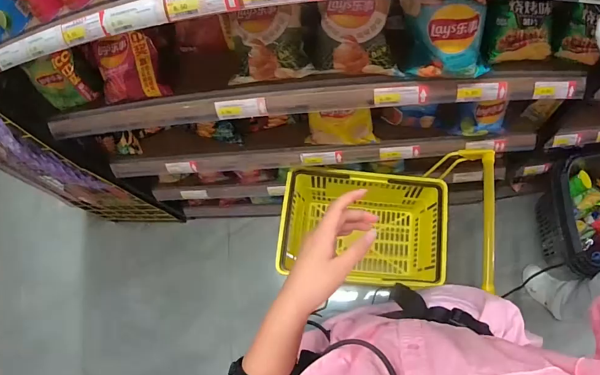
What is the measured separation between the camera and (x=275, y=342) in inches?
14.63

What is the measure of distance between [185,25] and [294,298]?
526 mm

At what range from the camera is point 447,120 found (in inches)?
32.32

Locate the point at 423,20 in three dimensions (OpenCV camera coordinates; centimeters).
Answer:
(17.3, -24.1, 48.4)

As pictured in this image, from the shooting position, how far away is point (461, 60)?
522 millimetres

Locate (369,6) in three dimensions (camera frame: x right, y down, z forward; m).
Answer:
(0.097, -0.267, 0.506)

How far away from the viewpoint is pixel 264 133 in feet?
2.981

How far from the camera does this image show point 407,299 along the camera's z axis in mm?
510

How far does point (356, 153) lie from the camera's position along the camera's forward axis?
89.6 cm

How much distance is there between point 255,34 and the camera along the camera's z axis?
0.564 meters

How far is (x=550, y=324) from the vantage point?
3.451 feet

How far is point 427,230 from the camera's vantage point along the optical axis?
1005 millimetres

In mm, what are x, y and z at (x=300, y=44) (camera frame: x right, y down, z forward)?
(-5, -229, 581)

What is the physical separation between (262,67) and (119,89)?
0.988 feet
